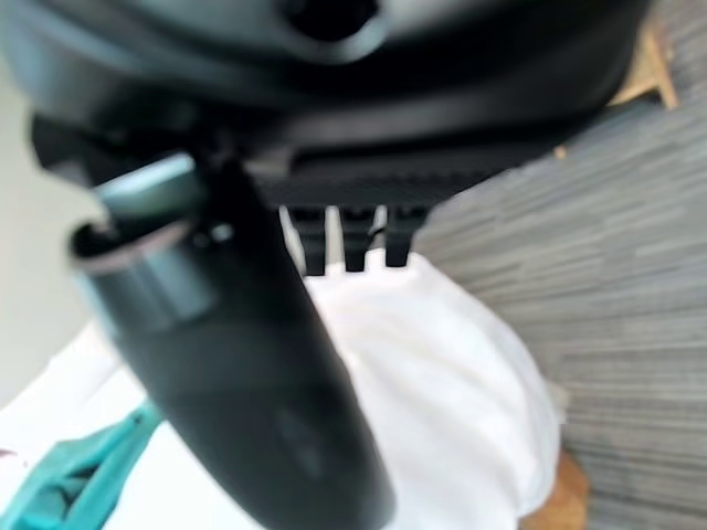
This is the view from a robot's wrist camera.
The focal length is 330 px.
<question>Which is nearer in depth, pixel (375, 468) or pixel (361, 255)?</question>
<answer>pixel (375, 468)</answer>
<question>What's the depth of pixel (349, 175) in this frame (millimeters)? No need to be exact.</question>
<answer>65 mm</answer>
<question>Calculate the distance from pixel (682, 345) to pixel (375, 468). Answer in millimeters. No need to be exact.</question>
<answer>901 mm</answer>
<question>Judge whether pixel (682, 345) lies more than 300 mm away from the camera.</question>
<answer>yes</answer>
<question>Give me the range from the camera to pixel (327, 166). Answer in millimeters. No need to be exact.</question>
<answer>62 mm</answer>
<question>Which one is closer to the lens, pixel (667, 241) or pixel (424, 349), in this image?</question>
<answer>pixel (424, 349)</answer>
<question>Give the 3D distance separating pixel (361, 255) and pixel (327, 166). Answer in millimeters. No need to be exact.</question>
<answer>112 mm</answer>
